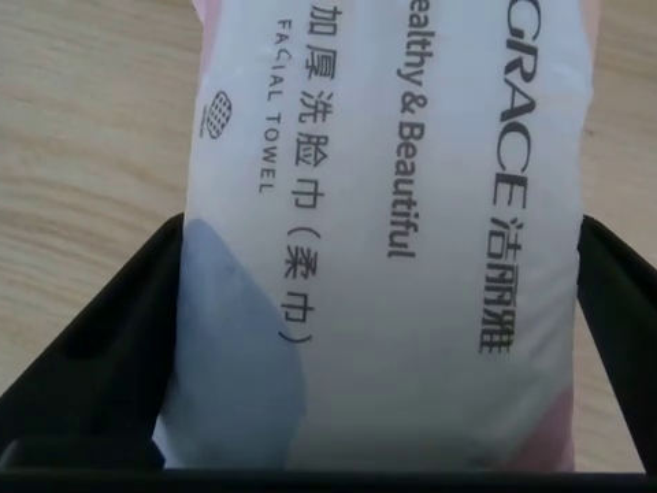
Give me the depth of pixel (185, 67). I need it in mm. Reply in plain English.
Answer:
Close to 210 millimeters.
Give me the depth of pixel (641, 193). I need it in mm. Reply in plain English.
Answer:
Close to 198 millimeters.
Give me the depth of pixel (99, 48). I need it in mm. Reply in plain English.
Answer:
Close to 212 millimeters.
Give me the depth of pixel (607, 215). I need it in mm. Reply in plain English.
Answer:
Close to 198 millimeters.
Give me the depth of pixel (650, 148). I need it in mm. Reply in plain English.
Answer:
Close to 200 millimeters.
Give me the depth of pixel (156, 86). I need it in mm. Reply in plain English.
Answer:
Close to 209 millimeters.
Kindly provide the distance between pixel (641, 193) and pixel (99, 48). I need it in mm. Reply in plain English.
Answer:
It's about 261 millimeters.
